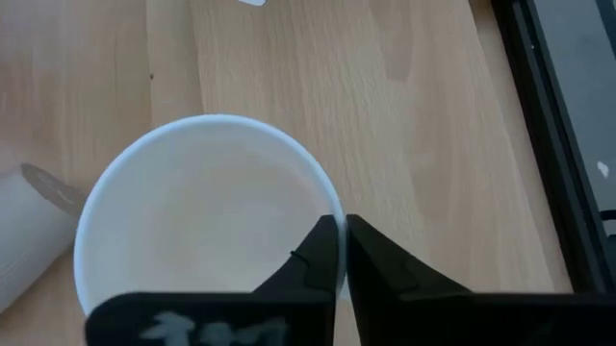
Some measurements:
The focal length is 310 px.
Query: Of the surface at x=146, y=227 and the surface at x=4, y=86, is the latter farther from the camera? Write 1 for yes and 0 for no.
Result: 1
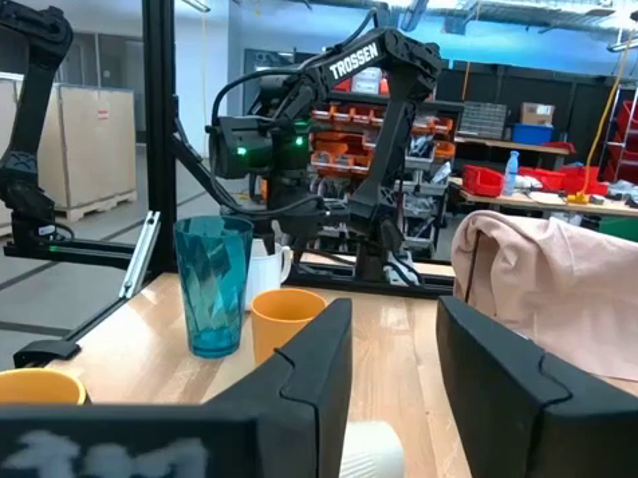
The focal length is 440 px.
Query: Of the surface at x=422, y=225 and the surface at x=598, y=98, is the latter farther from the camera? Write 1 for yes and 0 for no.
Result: 1
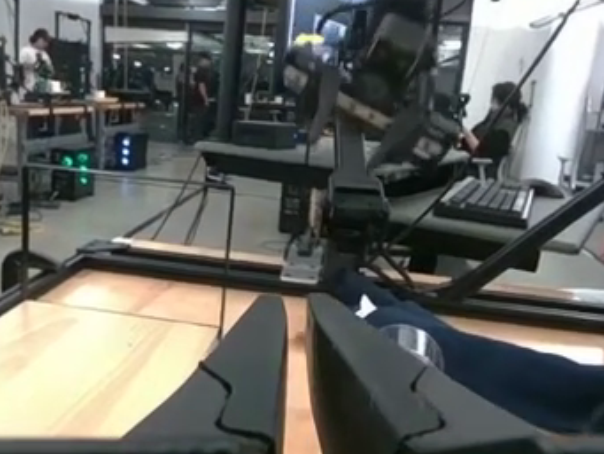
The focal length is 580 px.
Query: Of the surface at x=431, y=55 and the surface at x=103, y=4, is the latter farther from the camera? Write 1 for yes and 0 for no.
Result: 1
